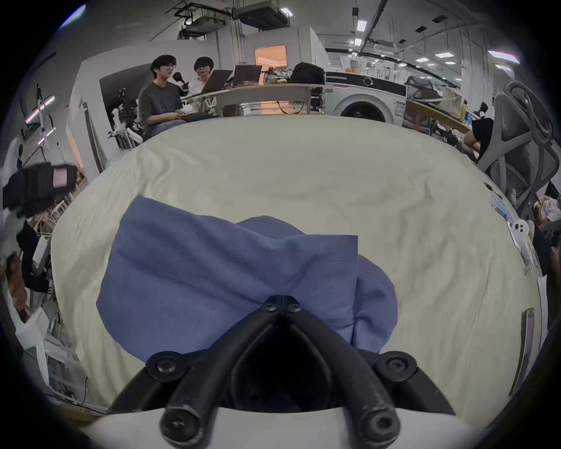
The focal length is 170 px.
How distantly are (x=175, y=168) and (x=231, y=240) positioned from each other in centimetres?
33.5

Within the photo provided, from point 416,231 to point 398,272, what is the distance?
0.237 feet

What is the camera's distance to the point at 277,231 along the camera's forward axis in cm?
16.5

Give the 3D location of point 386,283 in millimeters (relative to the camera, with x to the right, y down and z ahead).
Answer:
(82, 46, 106)

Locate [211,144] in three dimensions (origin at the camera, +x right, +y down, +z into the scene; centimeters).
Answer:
(-20.2, -23.6, 42.5)

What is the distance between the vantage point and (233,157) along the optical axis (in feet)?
1.081

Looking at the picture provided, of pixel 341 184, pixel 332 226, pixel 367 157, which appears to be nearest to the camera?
pixel 332 226

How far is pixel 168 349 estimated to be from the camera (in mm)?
84

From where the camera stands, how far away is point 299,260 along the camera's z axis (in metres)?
0.112

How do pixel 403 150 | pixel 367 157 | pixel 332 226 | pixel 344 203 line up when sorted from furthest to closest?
pixel 403 150
pixel 367 157
pixel 344 203
pixel 332 226

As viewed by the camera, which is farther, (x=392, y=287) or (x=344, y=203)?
(x=344, y=203)

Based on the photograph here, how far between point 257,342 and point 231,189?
0.219m

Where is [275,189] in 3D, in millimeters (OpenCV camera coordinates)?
(-8, -50, 234)

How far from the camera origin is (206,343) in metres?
0.092

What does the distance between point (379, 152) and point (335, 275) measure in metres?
0.364

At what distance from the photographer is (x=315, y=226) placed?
181 millimetres

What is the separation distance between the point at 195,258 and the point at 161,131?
1511 mm

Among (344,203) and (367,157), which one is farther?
(367,157)

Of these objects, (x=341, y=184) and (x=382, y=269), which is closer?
(x=382, y=269)

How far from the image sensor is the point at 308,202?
0.689ft

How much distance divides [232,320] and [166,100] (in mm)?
1842

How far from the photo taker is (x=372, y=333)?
89mm

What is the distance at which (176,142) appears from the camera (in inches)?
20.64
